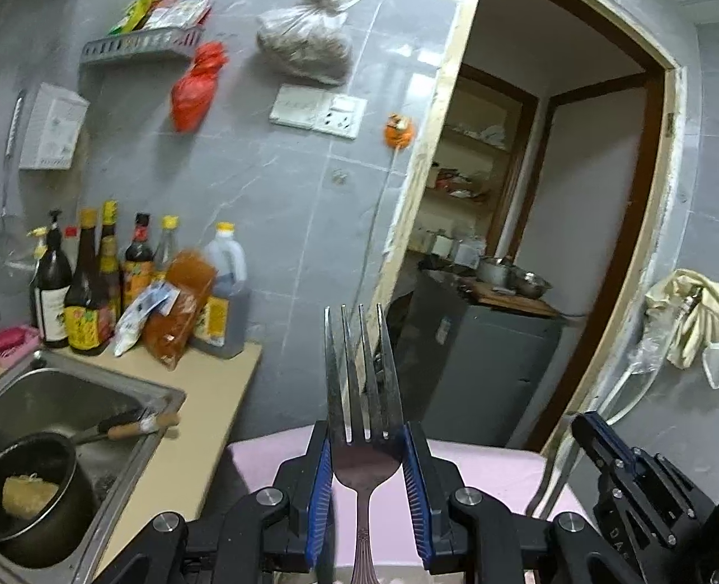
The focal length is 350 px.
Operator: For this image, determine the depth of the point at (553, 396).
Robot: 100.5 cm from the camera.
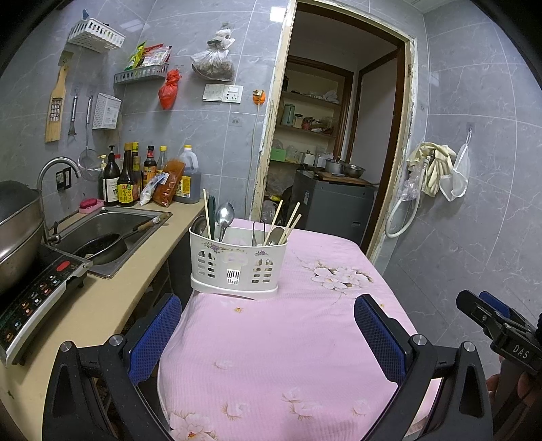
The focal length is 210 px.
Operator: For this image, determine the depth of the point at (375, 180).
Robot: 142.9 cm from the camera.
